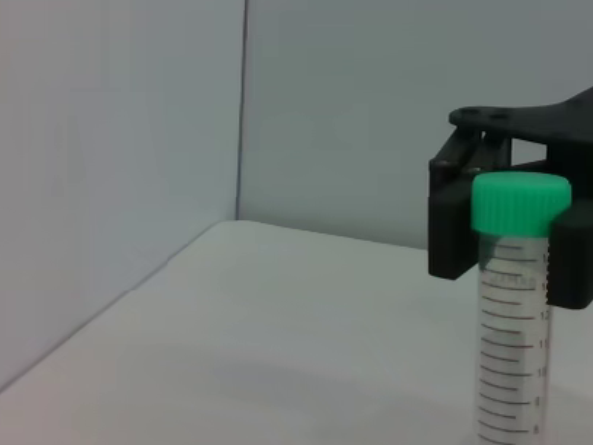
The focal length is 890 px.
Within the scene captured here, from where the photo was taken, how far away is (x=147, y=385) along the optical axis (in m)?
0.57

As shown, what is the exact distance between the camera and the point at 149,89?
0.65 meters

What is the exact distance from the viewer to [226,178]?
826mm

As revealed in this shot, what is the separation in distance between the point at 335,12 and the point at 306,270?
0.23 meters

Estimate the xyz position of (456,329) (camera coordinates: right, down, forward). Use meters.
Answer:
(0.121, 0.080, 0.669)

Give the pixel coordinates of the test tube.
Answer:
[515,364]

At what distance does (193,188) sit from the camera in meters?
0.76

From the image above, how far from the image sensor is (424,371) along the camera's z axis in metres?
0.61

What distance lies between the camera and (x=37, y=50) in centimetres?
51.0

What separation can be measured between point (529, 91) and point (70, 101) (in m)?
0.39

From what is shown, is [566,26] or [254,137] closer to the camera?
[566,26]

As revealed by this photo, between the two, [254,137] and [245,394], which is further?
[254,137]

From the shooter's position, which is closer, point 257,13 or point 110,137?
point 110,137

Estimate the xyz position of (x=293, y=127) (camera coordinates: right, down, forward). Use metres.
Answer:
(-0.003, -0.088, 0.818)

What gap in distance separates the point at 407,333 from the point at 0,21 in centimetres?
35.5

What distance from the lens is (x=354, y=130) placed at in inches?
31.56

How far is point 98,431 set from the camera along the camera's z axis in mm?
525

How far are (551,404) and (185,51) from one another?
372mm
